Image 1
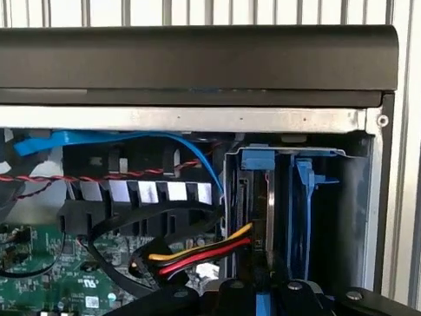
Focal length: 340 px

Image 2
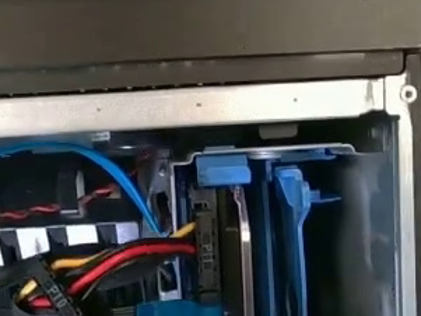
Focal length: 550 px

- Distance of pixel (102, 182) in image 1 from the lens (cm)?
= 24.2
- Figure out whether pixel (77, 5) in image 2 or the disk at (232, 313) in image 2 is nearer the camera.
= pixel (77, 5) in image 2
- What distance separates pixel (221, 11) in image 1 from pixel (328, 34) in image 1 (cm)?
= 19.7
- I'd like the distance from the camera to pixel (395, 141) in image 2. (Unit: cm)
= 17.1
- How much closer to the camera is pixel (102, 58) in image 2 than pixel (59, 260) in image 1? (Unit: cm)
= 18.9
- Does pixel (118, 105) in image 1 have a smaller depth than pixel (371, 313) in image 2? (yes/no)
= Yes.
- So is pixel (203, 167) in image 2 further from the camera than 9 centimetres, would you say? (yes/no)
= Yes.
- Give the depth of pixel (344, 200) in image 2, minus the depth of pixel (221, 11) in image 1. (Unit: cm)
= -10.4
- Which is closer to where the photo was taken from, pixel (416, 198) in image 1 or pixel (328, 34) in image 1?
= pixel (328, 34) in image 1
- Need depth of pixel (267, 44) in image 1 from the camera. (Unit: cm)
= 15.0
